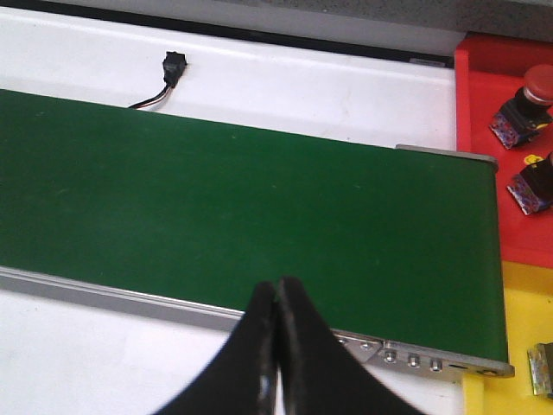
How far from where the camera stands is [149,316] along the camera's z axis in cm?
34.0

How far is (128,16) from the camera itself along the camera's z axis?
0.514 m

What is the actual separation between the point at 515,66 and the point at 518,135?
101 millimetres

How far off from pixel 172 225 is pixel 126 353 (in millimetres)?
109

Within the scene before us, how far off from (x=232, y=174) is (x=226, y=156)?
0.017m

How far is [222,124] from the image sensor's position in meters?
0.347

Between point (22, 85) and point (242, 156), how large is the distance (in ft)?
0.968

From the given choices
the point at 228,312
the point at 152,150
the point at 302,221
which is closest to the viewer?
the point at 228,312

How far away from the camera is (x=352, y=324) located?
27.0 centimetres

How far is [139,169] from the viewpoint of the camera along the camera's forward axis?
12.87 inches

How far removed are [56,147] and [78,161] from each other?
2.4 cm

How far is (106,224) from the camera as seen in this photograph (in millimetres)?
304

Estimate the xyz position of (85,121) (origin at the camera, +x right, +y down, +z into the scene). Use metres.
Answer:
(-0.153, -0.062, 0.349)

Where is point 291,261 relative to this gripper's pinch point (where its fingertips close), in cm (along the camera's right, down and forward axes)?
(0.9, 1.2, 17.4)

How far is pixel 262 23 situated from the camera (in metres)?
0.483

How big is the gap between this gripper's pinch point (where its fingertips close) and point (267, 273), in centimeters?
17.2

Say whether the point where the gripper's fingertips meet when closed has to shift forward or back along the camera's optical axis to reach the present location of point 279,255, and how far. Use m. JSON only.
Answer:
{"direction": "forward", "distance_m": 0.177}

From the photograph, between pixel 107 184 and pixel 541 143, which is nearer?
pixel 107 184

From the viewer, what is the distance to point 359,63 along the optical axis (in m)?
0.479

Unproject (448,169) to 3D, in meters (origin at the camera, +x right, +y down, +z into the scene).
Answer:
(0.134, -0.021, 0.326)

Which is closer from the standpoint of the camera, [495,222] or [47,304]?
[495,222]

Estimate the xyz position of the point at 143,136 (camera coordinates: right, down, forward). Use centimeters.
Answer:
(-10.5, -4.9, 34.2)

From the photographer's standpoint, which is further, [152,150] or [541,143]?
[541,143]

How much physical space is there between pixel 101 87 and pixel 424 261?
0.373 m

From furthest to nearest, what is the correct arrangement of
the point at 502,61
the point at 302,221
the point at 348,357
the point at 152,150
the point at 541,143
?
the point at 502,61 > the point at 541,143 > the point at 152,150 > the point at 302,221 > the point at 348,357

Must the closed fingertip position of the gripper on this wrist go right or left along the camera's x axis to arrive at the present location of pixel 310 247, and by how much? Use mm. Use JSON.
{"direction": "right", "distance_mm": 23}

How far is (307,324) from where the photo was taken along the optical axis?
3.42 inches
